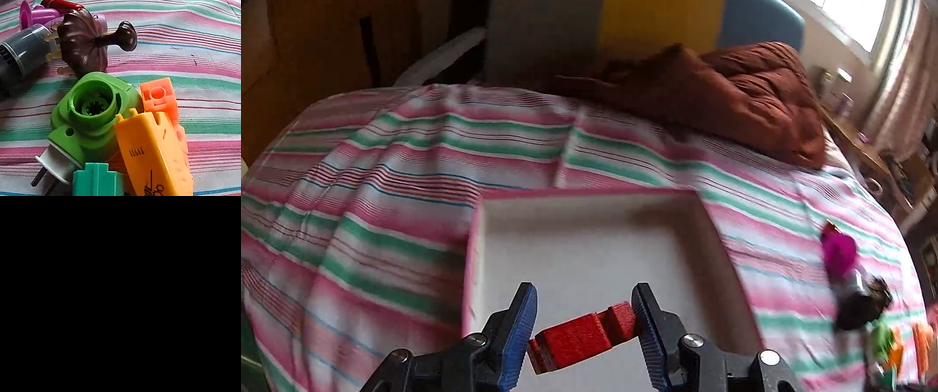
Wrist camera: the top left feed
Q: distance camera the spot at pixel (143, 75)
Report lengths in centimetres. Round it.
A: approx. 16cm
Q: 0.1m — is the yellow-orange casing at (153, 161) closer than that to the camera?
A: yes
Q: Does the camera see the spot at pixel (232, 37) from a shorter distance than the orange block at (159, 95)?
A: no
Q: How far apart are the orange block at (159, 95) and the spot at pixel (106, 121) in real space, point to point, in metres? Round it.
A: approx. 0.03m
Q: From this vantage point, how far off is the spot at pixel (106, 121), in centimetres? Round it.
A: approx. 10cm
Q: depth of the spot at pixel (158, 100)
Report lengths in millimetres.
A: approx. 105mm
